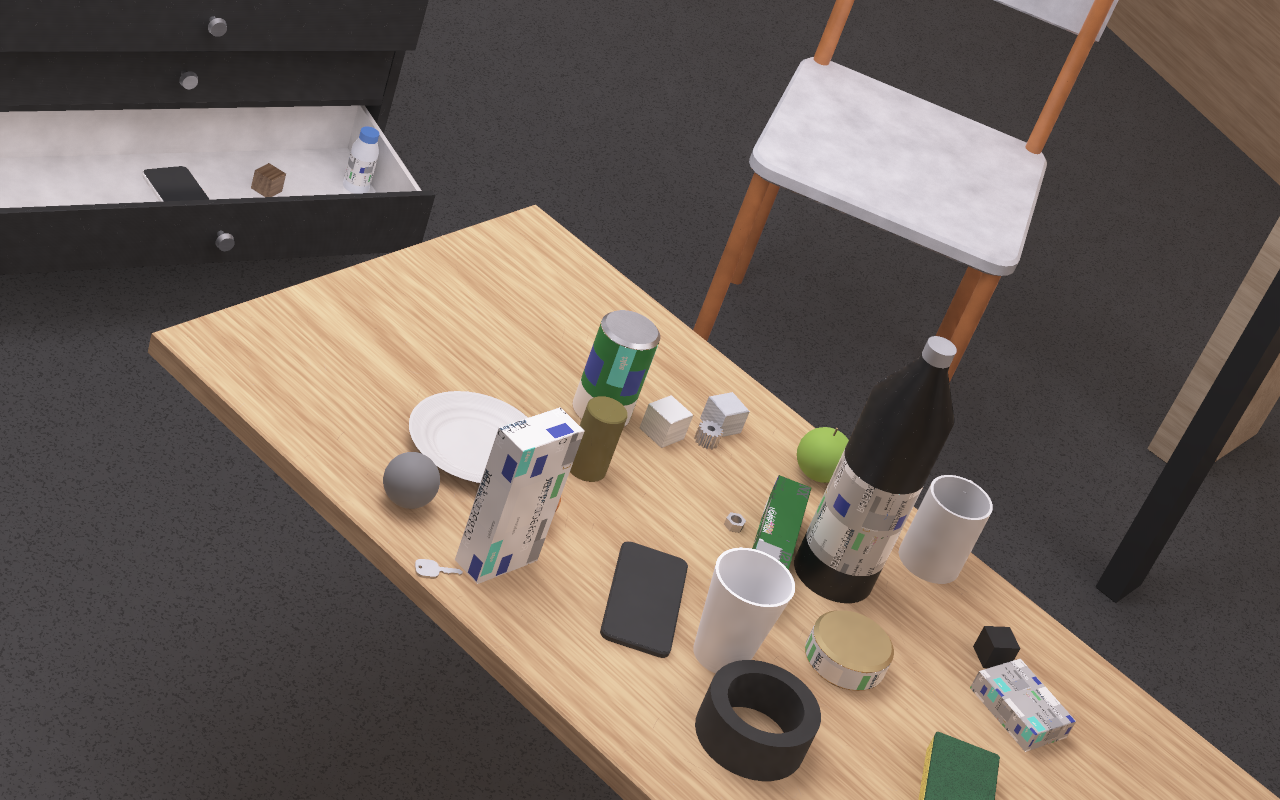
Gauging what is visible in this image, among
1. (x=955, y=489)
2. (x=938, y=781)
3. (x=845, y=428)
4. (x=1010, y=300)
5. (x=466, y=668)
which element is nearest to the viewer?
(x=938, y=781)

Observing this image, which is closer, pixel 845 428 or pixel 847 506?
pixel 847 506

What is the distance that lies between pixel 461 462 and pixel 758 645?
375mm

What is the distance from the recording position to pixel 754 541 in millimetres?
2292

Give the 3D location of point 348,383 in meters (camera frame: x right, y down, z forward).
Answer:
(-0.309, -0.017, 2.302)

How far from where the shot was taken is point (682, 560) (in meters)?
2.23

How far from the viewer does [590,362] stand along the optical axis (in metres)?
2.34

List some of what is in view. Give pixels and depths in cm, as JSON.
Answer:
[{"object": "bottle", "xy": [879, 477], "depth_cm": 216.1}]

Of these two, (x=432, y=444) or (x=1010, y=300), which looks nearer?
(x=432, y=444)

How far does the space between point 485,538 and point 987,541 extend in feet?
5.19

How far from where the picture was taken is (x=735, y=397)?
2.43m

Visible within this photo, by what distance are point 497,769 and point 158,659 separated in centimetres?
45.7

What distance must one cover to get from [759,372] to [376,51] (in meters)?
0.84

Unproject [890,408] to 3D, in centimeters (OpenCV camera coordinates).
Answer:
(24.5, 0.8, 212.8)

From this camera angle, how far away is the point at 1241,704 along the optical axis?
11.055 feet

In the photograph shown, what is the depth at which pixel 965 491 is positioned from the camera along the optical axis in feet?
7.67

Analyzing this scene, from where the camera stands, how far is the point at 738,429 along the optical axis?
7.971 feet

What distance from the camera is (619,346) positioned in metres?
2.30
